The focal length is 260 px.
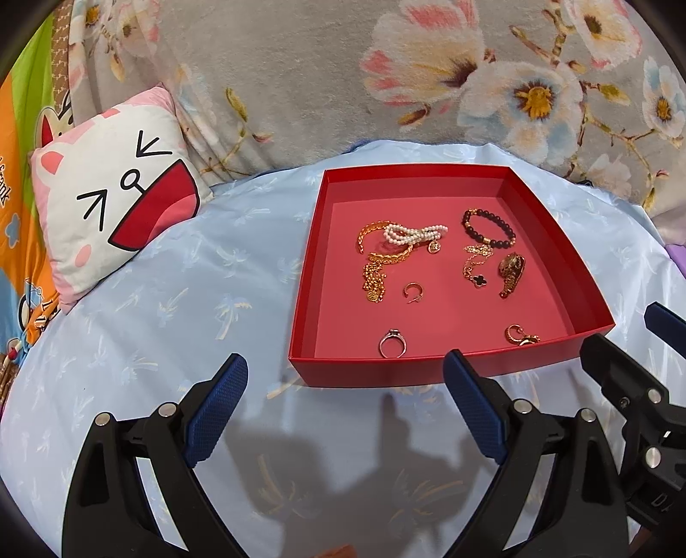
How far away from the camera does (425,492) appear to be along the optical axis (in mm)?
113

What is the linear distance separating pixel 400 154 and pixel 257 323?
312mm

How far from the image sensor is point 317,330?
8.21 inches

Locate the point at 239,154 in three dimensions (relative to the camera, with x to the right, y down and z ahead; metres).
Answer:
(-0.200, -0.237, 0.436)

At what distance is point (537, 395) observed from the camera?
141 mm

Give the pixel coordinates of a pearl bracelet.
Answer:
(413, 234)

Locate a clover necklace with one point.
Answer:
(480, 282)

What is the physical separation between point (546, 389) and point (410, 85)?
0.393 meters

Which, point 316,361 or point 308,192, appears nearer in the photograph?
point 316,361

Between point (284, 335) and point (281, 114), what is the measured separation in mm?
355

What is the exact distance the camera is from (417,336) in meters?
0.195

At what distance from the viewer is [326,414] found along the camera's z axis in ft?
0.525

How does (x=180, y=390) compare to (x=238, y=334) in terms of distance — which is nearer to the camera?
(x=180, y=390)

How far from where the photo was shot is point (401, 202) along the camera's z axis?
314mm

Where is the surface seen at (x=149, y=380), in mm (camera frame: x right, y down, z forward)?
(-177, 93, 180)

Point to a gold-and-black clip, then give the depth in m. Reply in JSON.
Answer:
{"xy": [509, 268], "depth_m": 0.212}

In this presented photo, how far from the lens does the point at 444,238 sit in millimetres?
264

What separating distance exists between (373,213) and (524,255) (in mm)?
181

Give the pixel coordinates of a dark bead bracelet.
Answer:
(489,227)

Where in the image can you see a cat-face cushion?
[115, 214]

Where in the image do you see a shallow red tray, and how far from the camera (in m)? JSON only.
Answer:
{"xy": [428, 370], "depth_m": 0.145}

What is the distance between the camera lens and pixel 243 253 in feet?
0.972

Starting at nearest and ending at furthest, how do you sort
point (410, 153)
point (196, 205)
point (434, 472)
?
point (434, 472), point (410, 153), point (196, 205)
